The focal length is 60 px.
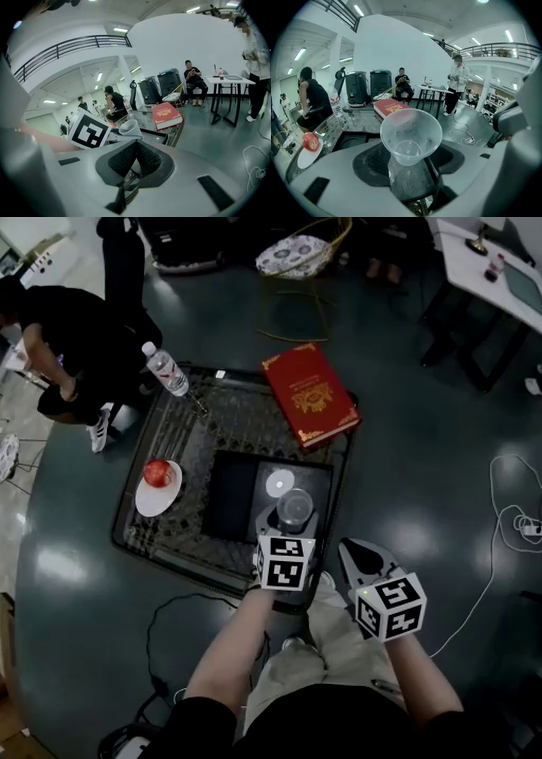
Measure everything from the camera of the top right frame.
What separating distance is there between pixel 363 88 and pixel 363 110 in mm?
1737

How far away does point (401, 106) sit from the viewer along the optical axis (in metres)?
0.407

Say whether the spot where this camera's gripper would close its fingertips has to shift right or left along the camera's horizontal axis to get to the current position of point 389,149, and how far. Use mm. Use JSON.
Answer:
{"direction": "left", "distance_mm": 25}

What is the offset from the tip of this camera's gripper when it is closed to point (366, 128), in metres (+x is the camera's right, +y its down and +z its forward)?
(-0.209, 0.047, 0.166)

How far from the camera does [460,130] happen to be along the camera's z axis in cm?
117.6

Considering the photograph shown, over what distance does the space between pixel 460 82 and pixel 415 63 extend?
1.675 metres

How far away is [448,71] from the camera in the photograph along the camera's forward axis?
2.279 m

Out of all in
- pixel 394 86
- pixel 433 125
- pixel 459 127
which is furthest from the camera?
pixel 459 127

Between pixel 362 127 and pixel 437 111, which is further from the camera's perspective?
pixel 437 111

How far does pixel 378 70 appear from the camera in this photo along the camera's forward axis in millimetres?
1392

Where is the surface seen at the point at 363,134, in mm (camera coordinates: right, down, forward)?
(-169, 103, 209)

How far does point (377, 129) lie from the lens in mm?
281

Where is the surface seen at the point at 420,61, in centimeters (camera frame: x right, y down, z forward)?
(48.9, -174.0, 203.1)

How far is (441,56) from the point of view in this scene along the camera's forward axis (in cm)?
197.8

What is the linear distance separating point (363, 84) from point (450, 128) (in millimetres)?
2597

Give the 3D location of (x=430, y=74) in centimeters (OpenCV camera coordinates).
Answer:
(88.2, -134.5, 225.6)

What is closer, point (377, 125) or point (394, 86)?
point (377, 125)

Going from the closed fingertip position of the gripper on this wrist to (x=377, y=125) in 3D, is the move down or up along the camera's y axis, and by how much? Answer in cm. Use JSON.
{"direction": "down", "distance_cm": 3.6}

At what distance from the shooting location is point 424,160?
0.171 m

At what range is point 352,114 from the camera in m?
0.354

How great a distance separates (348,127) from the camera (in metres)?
0.255

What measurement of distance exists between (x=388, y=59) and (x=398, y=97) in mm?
1440

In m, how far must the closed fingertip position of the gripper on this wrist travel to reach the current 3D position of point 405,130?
0.025

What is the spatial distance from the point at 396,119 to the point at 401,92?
1849 mm

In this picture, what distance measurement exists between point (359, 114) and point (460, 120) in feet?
7.329

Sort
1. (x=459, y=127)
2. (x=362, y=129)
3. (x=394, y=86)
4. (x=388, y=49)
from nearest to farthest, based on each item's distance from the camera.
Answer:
(x=362, y=129)
(x=394, y=86)
(x=459, y=127)
(x=388, y=49)

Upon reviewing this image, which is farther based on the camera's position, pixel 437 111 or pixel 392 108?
pixel 437 111
